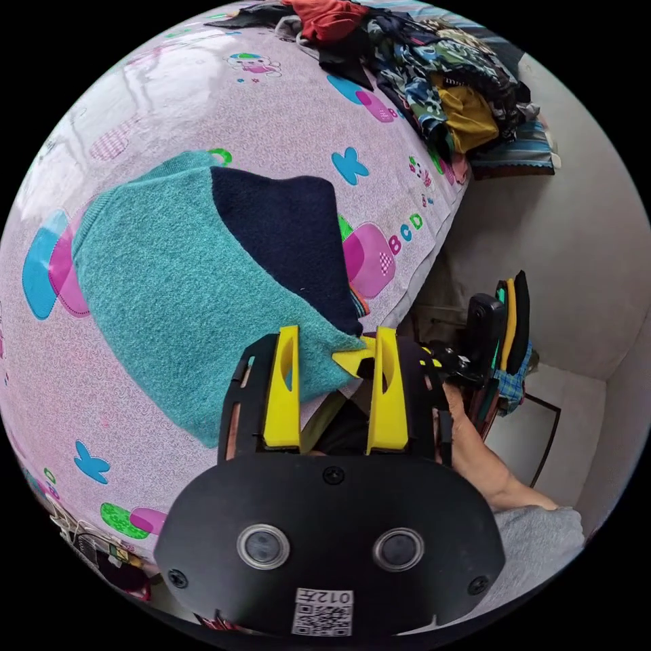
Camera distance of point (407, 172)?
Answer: 355 millimetres
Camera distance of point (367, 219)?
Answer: 300 millimetres
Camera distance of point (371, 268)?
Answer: 318 millimetres
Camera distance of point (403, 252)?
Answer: 369 millimetres
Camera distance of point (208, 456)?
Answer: 204 millimetres
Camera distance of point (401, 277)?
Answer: 370 millimetres
